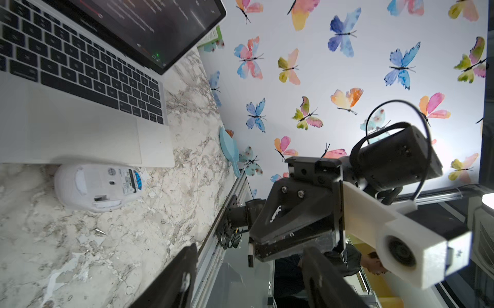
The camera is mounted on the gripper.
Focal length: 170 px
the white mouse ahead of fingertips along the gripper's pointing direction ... 12 cm
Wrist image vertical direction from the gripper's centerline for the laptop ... up
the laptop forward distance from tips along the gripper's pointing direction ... 26 cm
